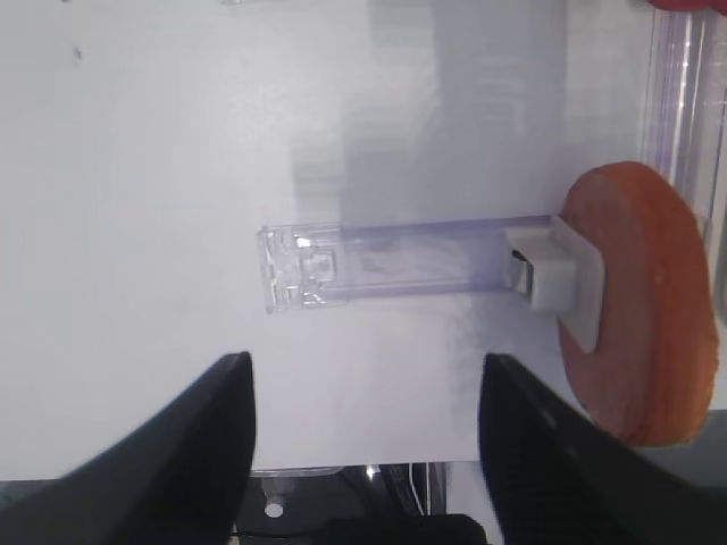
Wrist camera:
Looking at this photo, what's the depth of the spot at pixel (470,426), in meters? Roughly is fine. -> 0.28 m
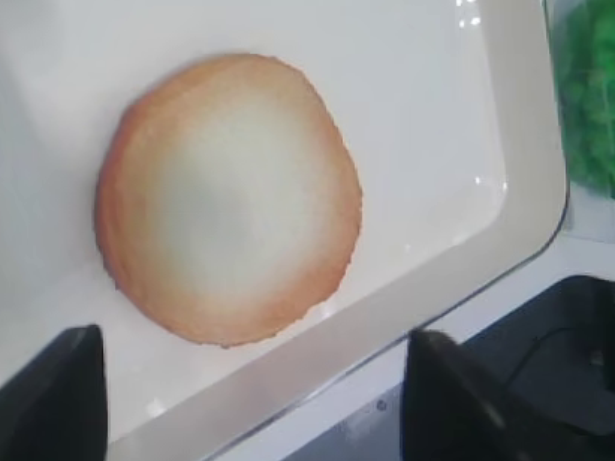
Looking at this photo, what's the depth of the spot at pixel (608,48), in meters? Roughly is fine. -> 0.32 m
